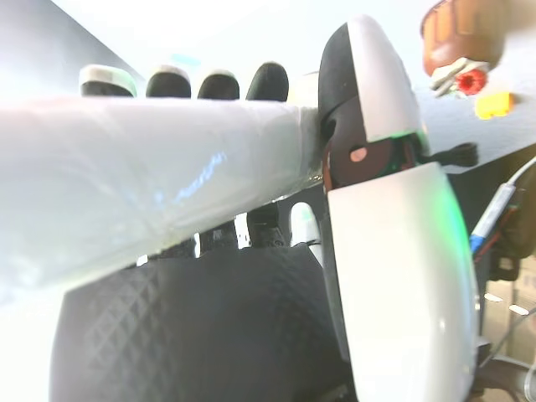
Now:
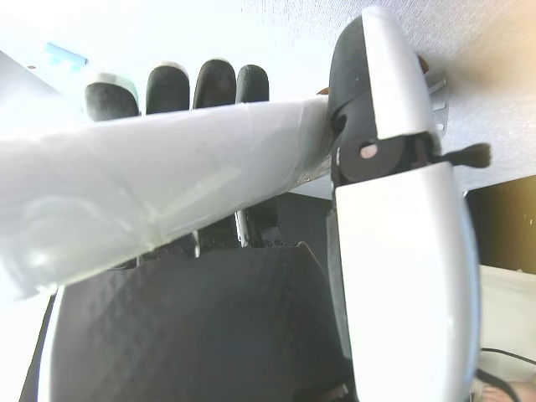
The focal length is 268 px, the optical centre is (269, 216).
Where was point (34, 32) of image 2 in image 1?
[159, 50]
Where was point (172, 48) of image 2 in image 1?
[265, 43]
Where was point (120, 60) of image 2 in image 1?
[220, 62]
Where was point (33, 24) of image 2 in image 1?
[159, 44]
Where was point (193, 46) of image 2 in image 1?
[283, 37]
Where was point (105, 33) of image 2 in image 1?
[214, 40]
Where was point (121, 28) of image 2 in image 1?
[227, 33]
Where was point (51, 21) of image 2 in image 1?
[174, 38]
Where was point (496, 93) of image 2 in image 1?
out of view
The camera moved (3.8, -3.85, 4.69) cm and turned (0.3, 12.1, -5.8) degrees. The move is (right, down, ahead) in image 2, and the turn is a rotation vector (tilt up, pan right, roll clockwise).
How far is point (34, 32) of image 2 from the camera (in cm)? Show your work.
Match in image 1: (159, 50)
Lens distortion: too large to triangulate
Estimated depth: about 20.4 cm
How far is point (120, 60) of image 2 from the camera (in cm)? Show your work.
Match in image 1: (220, 62)
Lens distortion: too large to triangulate
Estimated depth: about 23.7 cm
